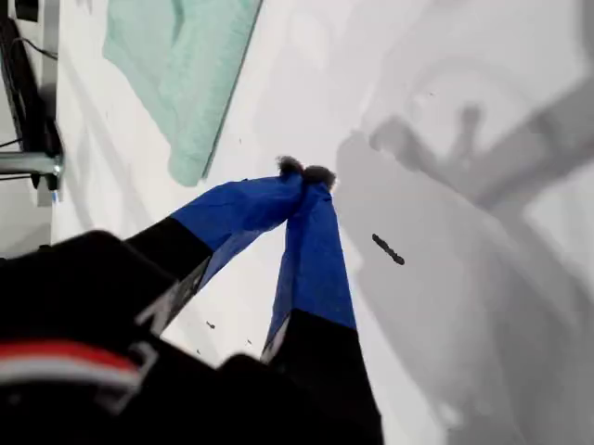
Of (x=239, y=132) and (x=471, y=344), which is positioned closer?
(x=471, y=344)

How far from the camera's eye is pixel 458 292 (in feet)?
0.453

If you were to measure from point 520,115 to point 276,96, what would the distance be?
109 mm

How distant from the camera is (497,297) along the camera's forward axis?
128 mm

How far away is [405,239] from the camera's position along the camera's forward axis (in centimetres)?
15.1

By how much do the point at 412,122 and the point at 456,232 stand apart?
36 mm

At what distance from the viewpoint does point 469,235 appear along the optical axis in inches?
5.18

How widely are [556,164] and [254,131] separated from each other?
138 mm

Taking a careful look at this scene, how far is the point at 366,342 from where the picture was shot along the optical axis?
176 millimetres

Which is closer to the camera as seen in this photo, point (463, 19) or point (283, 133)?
point (463, 19)

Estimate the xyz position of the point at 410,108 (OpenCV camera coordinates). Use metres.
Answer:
(0.036, -0.035, 0.140)

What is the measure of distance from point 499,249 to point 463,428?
6.2 centimetres

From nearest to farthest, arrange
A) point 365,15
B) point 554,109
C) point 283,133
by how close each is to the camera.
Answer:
point 554,109
point 365,15
point 283,133

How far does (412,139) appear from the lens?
141 mm

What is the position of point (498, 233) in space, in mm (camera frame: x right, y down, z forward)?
(55, 3, 124)

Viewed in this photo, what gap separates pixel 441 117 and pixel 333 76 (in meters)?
0.049

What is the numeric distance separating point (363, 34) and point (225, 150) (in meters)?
0.114

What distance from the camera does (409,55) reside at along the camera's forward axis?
0.136m

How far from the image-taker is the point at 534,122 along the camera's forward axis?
11.1 centimetres

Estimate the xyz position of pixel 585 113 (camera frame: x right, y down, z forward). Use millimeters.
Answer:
(65, -24, 102)

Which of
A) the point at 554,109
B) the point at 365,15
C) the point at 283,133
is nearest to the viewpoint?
the point at 554,109

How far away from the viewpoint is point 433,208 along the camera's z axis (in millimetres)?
140
